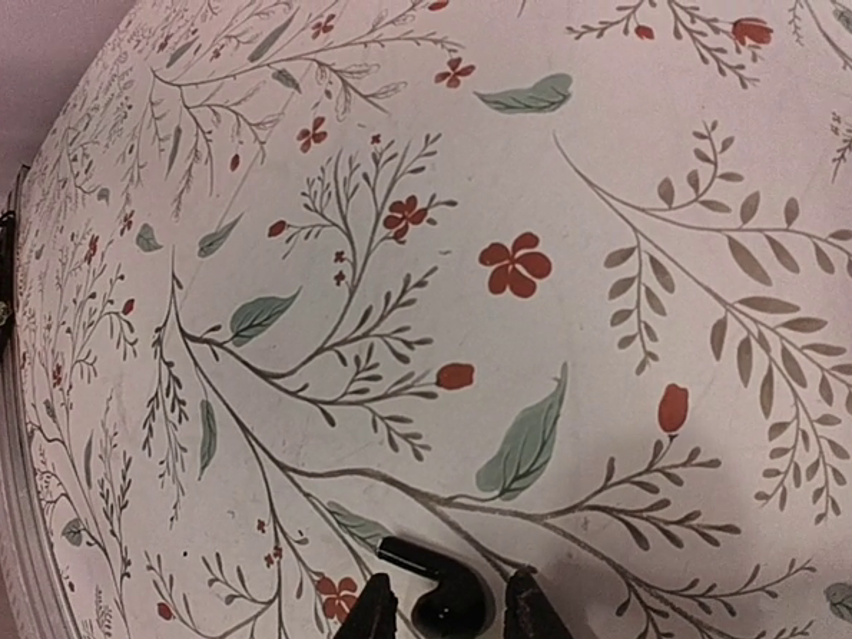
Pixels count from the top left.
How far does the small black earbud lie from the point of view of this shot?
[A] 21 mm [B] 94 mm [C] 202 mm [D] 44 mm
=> B
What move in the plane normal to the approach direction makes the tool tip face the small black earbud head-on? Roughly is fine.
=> 0 mm right; 7 mm down
